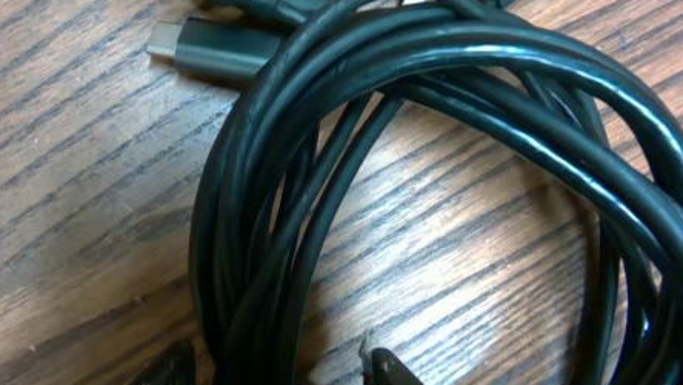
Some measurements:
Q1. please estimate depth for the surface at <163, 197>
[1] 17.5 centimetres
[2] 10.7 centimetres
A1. 2

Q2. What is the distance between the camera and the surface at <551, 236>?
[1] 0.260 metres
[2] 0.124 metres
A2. 2

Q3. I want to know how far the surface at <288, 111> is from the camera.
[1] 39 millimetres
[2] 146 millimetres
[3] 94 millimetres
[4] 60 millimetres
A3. 3

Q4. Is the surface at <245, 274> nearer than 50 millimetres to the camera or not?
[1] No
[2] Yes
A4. 1

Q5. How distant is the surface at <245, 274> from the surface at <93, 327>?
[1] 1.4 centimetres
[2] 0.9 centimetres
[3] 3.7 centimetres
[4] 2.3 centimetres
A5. 3

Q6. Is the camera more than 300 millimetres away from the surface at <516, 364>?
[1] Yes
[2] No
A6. 2

